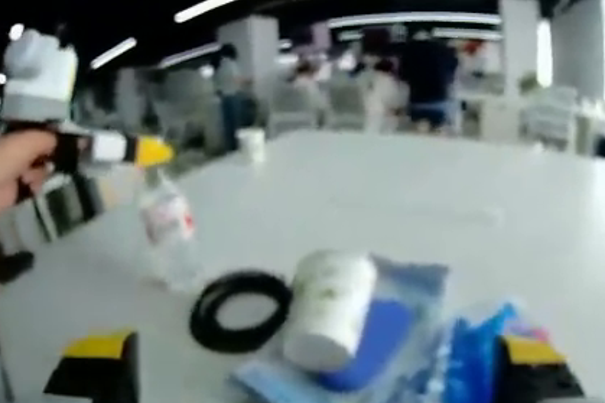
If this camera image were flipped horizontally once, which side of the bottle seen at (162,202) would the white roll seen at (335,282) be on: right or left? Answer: Left.
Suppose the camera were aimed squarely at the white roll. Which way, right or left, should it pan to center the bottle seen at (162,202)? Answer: Left.
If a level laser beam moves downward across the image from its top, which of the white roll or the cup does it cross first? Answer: The cup.
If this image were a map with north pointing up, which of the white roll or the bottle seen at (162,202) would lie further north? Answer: The bottle.
